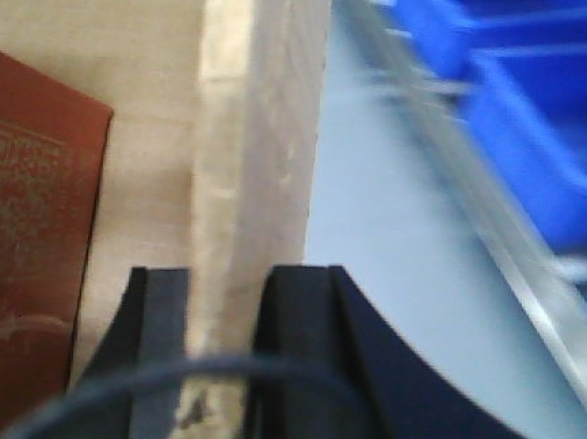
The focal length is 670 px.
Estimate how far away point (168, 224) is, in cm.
26.5
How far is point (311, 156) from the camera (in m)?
0.166
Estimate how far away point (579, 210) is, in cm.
104.3
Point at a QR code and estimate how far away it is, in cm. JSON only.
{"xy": [26, 164], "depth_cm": 21.8}
